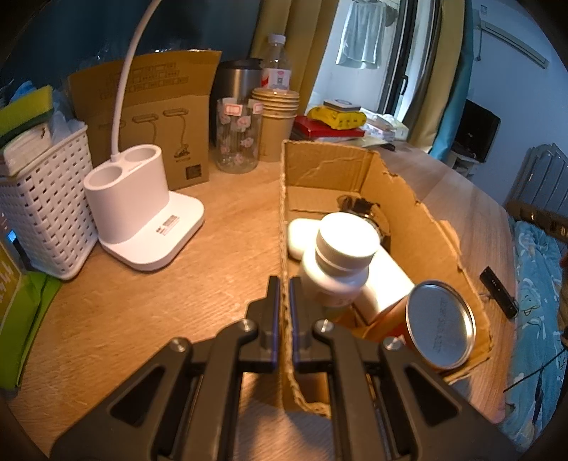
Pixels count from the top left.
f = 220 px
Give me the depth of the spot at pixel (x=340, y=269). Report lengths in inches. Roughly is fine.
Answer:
4
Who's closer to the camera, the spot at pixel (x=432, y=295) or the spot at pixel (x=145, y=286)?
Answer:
spot at pixel (x=432, y=295)
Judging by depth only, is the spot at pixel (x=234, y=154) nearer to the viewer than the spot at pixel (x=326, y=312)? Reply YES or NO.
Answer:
NO
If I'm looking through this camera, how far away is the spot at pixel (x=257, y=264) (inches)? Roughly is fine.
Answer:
7
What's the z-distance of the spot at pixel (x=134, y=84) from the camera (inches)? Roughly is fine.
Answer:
5
